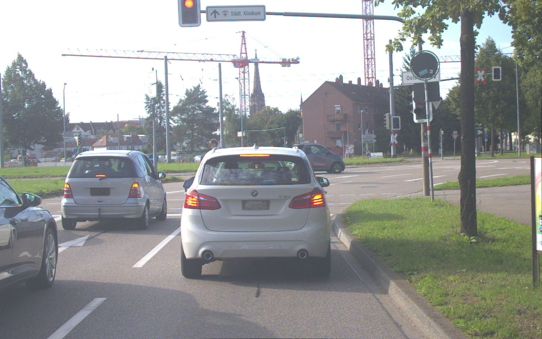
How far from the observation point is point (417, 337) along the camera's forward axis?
26.1 feet

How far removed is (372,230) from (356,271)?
12.9ft

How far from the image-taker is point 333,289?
1066 cm

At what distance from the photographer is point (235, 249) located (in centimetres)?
1085

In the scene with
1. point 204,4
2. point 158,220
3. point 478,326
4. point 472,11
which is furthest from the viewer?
point 204,4

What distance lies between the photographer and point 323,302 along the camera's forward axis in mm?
9816

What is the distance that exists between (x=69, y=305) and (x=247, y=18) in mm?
19810

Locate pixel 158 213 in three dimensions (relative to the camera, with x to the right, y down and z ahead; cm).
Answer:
(-220, 94, 1926)

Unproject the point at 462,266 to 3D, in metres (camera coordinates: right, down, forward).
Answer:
(2.17, 1.13, 10.88)

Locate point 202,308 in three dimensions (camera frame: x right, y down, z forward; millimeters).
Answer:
(-652, 1372, 9409)

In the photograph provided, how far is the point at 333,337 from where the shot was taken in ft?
25.8

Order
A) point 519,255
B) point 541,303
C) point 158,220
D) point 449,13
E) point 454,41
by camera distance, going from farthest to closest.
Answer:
point 158,220, point 454,41, point 449,13, point 519,255, point 541,303

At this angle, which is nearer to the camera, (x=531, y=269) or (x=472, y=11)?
(x=531, y=269)

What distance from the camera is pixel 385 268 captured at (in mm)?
11321

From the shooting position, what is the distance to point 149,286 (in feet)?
36.6

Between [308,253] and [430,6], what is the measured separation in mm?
5347

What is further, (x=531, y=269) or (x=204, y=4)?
(x=204, y=4)

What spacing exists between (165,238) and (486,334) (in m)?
11.1

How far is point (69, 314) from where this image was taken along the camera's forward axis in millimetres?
9129

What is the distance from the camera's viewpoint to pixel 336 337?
26.2 ft

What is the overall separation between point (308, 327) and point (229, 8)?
21.0 m

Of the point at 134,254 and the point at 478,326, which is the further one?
the point at 134,254

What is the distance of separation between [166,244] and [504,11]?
647 cm
